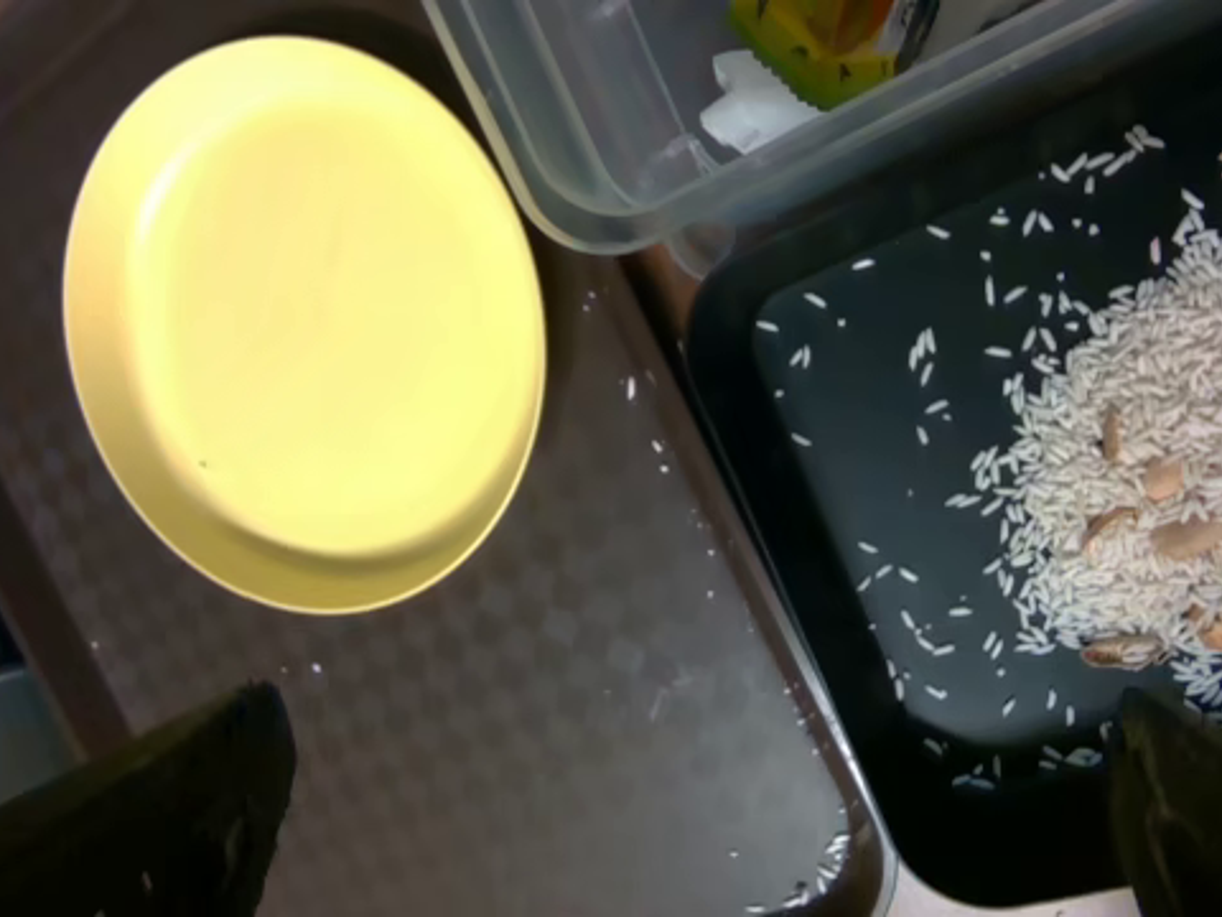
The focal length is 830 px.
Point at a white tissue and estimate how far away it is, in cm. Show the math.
Location: (757, 103)
Edge pixels: (719, 144), (774, 78)
Size in the image = √((774 - 719)² + (144 - 78)²) = 86 px
True size ≈ 2.0 cm
Depth = focal length · true size / size in the image = 830 · 2.0 / 86 = 19.3 cm
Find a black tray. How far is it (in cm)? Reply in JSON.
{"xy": [902, 714], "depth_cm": 25.4}
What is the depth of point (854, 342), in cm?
23.9
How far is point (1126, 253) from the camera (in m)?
0.217
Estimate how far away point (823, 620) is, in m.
0.252
